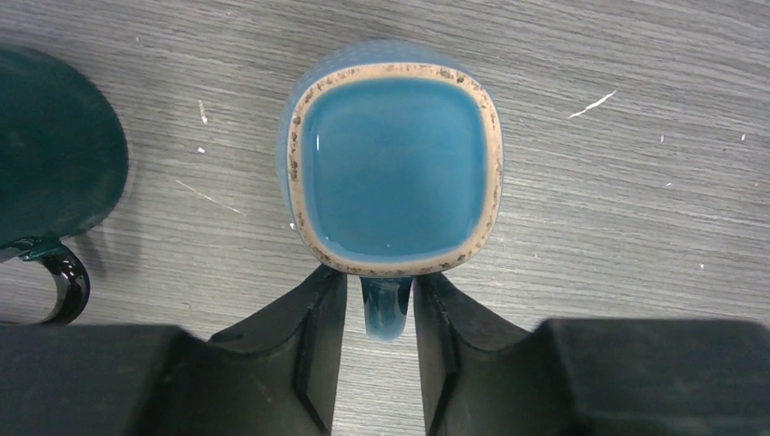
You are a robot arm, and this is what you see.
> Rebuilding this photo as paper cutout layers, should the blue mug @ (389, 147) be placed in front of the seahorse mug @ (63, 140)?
yes
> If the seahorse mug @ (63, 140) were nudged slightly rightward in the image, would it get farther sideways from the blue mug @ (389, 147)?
no
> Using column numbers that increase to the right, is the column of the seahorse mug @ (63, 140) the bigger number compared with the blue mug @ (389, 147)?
no
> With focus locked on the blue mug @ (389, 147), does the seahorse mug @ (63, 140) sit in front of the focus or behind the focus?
behind the focus
